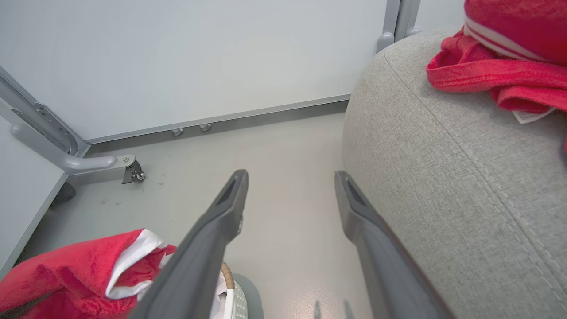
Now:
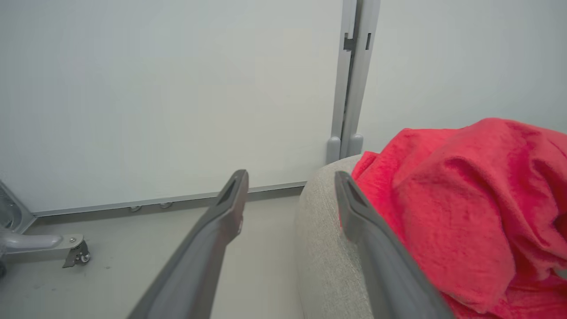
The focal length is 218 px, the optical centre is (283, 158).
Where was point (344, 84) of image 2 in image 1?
out of view
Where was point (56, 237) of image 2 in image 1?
[111, 158]
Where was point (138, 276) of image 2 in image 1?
[190, 189]
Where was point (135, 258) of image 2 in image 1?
[184, 174]
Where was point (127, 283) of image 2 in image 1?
[181, 195]
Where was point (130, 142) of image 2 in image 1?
[160, 56]
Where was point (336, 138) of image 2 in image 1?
[389, 34]
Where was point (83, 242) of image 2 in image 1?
[136, 161]
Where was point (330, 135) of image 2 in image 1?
[382, 31]
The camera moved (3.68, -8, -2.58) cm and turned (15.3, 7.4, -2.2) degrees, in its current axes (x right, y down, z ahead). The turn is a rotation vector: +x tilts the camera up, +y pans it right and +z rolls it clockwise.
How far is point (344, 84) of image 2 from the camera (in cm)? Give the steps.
In image 1: out of view, so can't triangulate
Depth by eye ≈ 56.2 cm
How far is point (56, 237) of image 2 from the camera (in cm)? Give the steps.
In image 1: (111, 158)
Lens distortion: too large to triangulate
Depth by eye ≈ 55.9 cm
